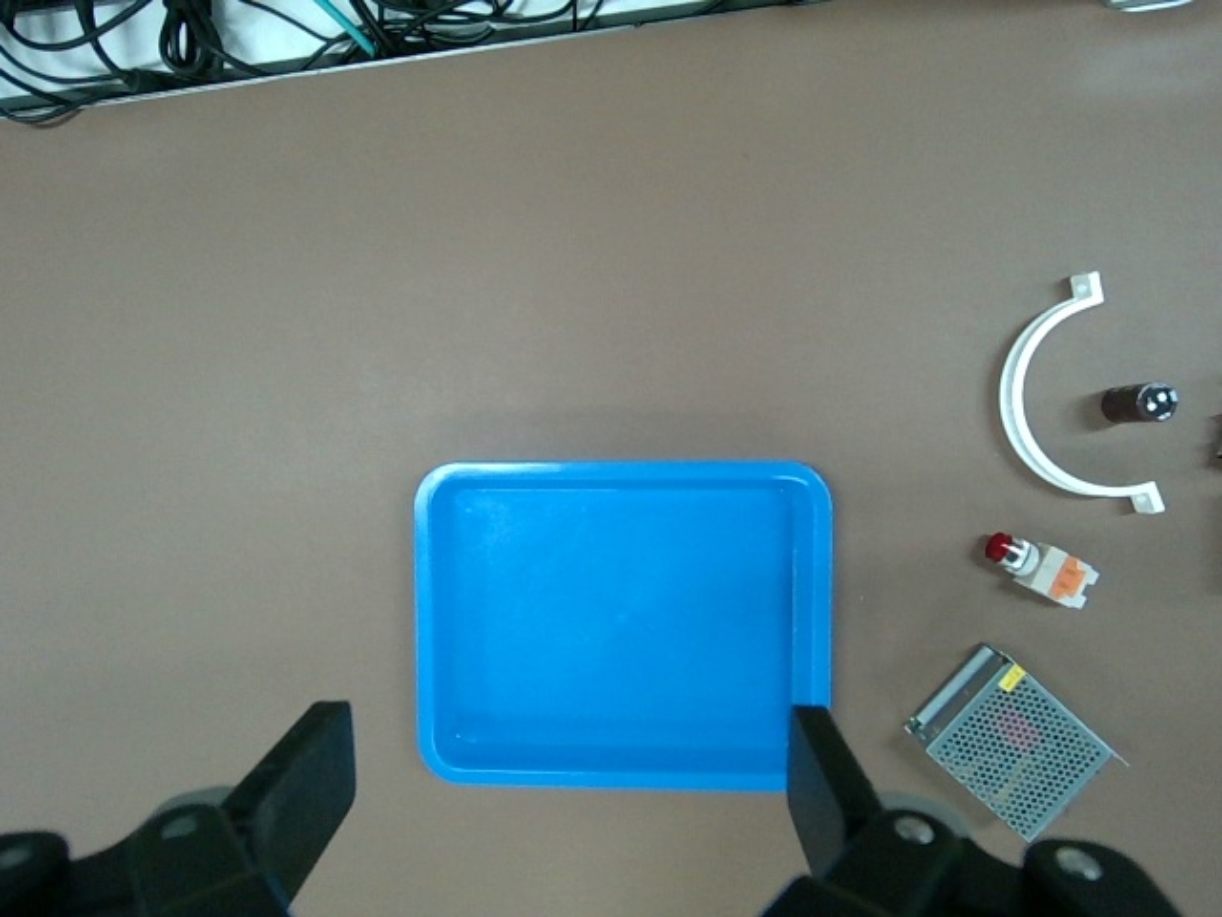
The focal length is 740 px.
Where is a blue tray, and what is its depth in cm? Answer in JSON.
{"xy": [625, 616], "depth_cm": 62.1}
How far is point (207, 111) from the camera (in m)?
0.630
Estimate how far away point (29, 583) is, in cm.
64.7
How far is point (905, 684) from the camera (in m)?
0.614
